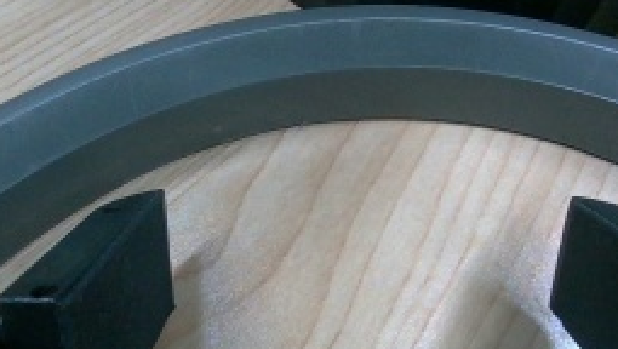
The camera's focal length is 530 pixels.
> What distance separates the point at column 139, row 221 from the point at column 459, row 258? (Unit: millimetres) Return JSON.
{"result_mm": 66}
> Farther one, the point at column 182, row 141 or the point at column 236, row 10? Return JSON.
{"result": "point at column 236, row 10"}
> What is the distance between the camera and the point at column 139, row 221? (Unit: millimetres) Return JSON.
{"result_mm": 77}
